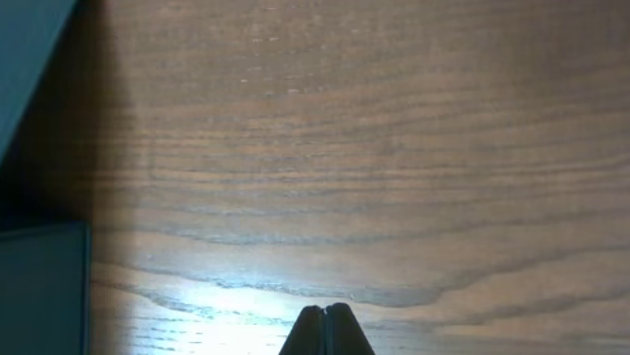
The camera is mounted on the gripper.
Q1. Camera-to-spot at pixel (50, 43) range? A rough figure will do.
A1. 9 in

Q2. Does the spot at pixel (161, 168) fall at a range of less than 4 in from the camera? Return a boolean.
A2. false

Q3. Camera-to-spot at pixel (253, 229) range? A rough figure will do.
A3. 10 in

